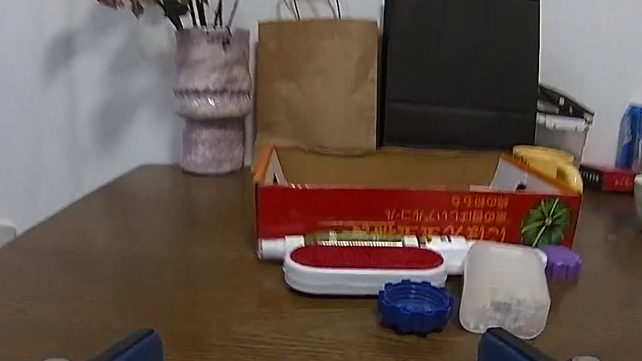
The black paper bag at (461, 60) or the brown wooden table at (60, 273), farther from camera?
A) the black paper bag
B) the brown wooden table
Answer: A)
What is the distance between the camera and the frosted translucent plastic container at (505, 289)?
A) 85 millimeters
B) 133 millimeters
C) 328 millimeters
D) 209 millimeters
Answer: C)
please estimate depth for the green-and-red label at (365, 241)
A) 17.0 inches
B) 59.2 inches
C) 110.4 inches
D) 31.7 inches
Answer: A)
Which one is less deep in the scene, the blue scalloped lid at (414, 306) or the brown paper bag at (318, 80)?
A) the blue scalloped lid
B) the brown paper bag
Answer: A)
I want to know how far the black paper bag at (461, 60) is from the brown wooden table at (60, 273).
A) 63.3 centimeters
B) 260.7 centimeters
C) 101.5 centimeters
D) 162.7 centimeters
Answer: A)
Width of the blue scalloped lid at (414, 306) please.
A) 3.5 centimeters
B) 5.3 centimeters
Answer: B)
